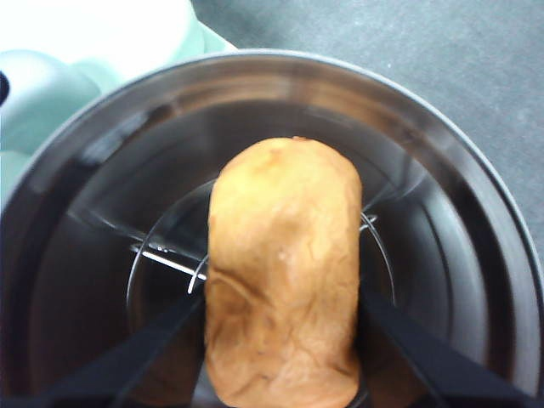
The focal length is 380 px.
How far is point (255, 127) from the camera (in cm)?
12.6
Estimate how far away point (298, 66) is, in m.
0.11
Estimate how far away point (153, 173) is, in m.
0.13
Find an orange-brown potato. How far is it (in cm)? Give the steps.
Pixel: (284, 221)
Edges: (208, 272), (359, 272)
Size in pixels = 359 - 208 = 151 px
True size ≈ 4.4 cm
Depth = focal length · true size / size in pixels = 380 · 4.4 / 151 = 11.1 cm
